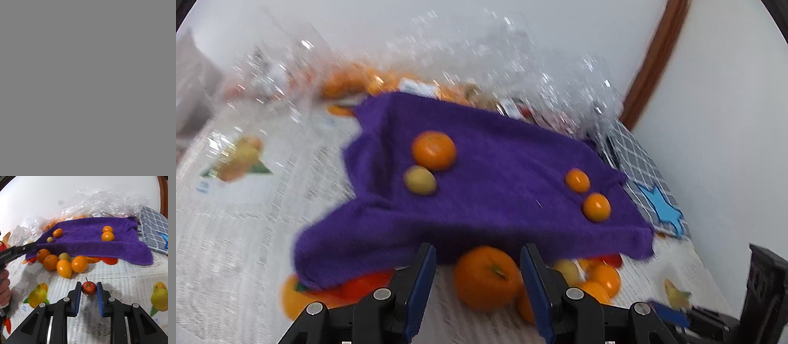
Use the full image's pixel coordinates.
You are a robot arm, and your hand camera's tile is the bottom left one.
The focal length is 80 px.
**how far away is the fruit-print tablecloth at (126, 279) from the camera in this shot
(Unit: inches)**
roughly 5 inches

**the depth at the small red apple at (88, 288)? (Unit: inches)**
roughly 4 inches

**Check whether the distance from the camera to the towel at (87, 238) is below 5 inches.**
no

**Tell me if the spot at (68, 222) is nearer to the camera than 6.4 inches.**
no

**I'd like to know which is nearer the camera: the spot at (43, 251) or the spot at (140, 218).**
the spot at (43, 251)

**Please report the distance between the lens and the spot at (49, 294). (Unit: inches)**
roughly 5 inches

